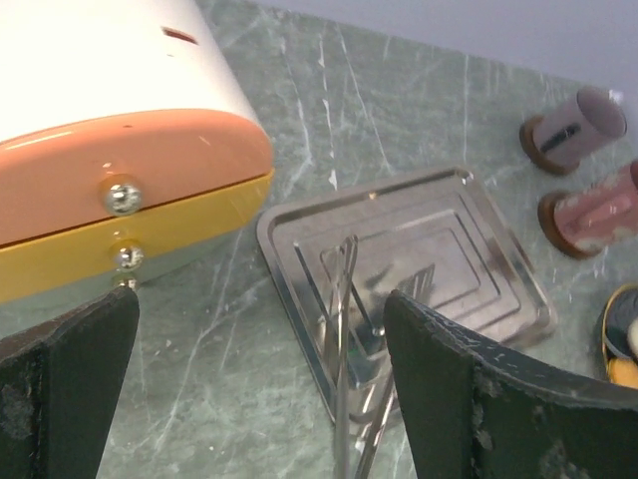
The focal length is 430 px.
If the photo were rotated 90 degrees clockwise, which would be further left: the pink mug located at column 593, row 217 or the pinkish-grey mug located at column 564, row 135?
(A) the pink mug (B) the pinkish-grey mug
(A)
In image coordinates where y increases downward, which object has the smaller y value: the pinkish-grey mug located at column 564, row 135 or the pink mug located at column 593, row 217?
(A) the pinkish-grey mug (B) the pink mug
(A)
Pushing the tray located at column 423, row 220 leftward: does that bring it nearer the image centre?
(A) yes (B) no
(A)
